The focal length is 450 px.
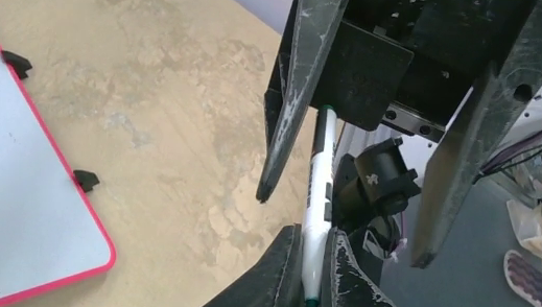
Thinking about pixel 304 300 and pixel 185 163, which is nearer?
pixel 304 300

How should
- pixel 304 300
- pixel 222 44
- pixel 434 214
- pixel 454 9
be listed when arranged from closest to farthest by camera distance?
pixel 304 300, pixel 434 214, pixel 454 9, pixel 222 44

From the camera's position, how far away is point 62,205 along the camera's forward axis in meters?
0.456

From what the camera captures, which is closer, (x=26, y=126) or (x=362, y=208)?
(x=26, y=126)

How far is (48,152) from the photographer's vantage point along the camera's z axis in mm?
484

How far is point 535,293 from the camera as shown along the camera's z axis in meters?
0.753

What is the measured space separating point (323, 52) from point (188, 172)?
43.0 cm

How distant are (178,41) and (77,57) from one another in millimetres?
148

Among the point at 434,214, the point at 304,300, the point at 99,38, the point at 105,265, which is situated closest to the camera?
the point at 304,300

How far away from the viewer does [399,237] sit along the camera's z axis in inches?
26.45

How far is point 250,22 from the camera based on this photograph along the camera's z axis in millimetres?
797

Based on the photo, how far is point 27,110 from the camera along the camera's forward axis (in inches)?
19.52

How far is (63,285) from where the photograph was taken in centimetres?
41.2

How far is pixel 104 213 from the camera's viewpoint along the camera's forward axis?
0.509m

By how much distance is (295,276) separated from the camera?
0.104m

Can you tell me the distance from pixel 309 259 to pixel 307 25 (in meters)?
0.094

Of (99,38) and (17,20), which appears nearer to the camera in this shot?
(17,20)

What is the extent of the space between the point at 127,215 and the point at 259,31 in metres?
0.417

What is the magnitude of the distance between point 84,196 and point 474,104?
0.414 meters

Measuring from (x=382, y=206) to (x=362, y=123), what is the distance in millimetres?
350

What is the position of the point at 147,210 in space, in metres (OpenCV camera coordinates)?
(-0.137, 0.065, 0.533)

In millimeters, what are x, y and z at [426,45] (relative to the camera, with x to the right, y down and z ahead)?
(70, -49, 196)

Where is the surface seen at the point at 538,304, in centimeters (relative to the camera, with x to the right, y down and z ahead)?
(48.4, 27.5, 74.3)
